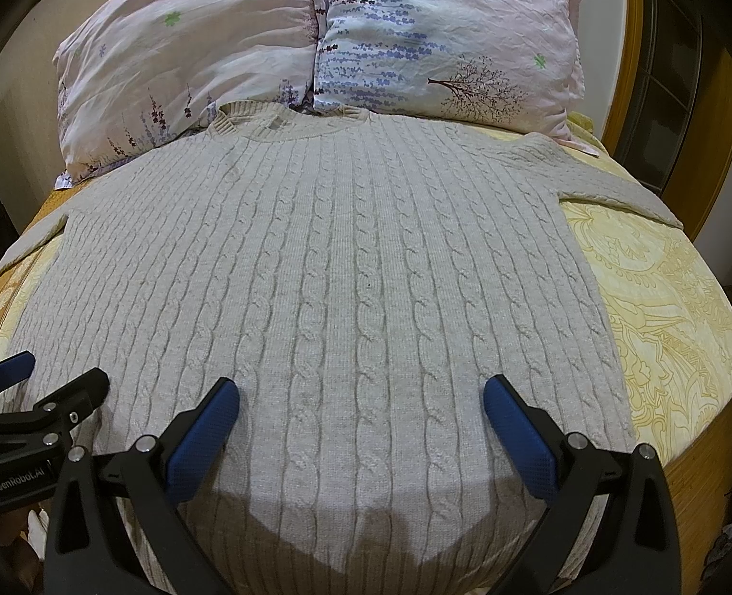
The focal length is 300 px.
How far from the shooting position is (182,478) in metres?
0.059

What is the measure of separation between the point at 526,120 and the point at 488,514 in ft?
1.510

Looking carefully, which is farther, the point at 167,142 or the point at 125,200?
the point at 167,142

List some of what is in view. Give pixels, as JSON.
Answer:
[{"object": "yellow patterned bedspread", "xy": [666, 313]}]

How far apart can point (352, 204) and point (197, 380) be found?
0.147 metres

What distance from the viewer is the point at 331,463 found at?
0.095m

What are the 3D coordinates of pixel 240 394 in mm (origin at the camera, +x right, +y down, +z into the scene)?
(-53, 41, 110)

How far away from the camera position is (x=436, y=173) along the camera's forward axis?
0.757 feet

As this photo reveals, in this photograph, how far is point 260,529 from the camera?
7.7 cm

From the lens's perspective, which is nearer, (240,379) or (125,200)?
(240,379)

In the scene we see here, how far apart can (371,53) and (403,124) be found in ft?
0.370

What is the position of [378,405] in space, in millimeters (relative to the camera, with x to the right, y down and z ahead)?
(5, 42, 110)

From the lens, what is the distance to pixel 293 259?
0.160 metres

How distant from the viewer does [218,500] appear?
0.082 metres

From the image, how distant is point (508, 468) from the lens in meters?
0.092

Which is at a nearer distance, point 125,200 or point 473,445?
point 473,445

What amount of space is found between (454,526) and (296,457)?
6.5cm

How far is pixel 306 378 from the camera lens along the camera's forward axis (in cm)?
11.7
